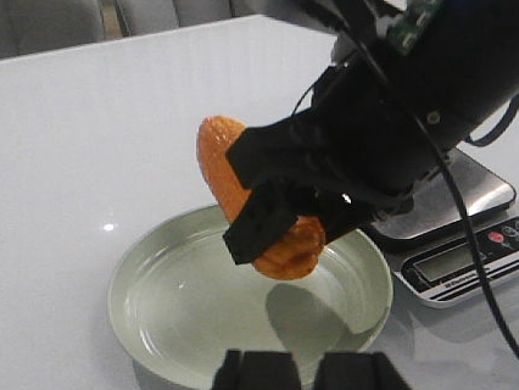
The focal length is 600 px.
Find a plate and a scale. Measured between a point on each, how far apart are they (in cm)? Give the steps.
Plate: at (184, 305), depth ≈ 43.1 cm
Scale: at (423, 243), depth ≈ 45.5 cm
Gap across the image ≈ 18.3 cm
Depth gap = 45.5 - 43.1 = 2.4 cm
Total distance = √(gap across the image² + depth gap²) = √(18.3² + 2.4²) = 18.5 cm
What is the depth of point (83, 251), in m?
0.495
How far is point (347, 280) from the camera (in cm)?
44.7
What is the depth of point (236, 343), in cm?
40.3
